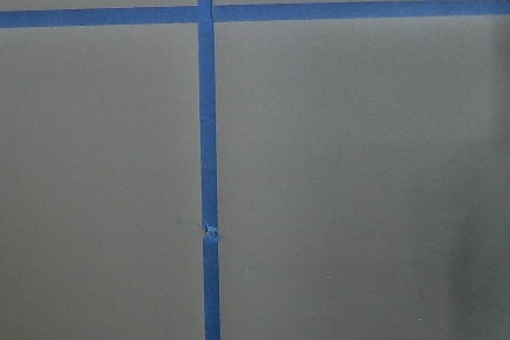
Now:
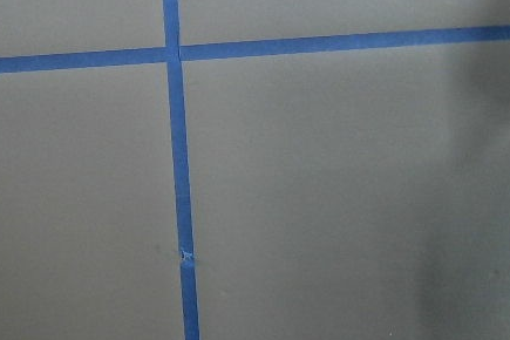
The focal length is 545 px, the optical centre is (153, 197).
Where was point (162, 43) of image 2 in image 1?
[194, 2]
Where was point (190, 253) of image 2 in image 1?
[214, 228]
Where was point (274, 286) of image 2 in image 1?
[301, 265]
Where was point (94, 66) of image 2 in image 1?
[120, 23]
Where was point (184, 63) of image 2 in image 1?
[217, 25]
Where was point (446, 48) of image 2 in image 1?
[494, 20]
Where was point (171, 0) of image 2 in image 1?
out of view
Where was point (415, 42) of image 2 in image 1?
[462, 12]
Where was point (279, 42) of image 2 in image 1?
[319, 6]
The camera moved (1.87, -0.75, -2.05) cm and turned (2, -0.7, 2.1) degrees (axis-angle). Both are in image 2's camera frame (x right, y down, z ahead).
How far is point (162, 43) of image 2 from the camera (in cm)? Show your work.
Match in image 1: (194, 2)
Lens distortion: small
Without the rotation = (194, 2) rotated by (-2, 0.7, -2.1) degrees = (193, 22)
Shift in x = 193 - 162 = 31 px
Pixels from centre = 193 - 153 = 40 px
Depth = (focal length · move right - pixels from centre · move ahead) / shift = (545 · 1.87 - 40 · (-2.05)) / 31 = (1019.15 - (-82)) / 31 = 1101.15 / 31 = 35.5 cm
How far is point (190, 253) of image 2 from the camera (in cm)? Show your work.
Match in image 1: (214, 228)
Lens distortion: small
Without the rotation = (214, 228) rotated by (-2, 0.7, -2.1) degrees = (222, 245)
Shift in x = 222 - 190 = 32 px
Pixels from centre = 222 - 153 = 69 px
Depth = (focal length · move right - pixels from centre · move ahead) / shift = (545 · 1.87 - 69 · (-2.05)) / 32 = (1019.15 - (-141.45)) / 32 = 1160.6 / 32 = 36.3 cm
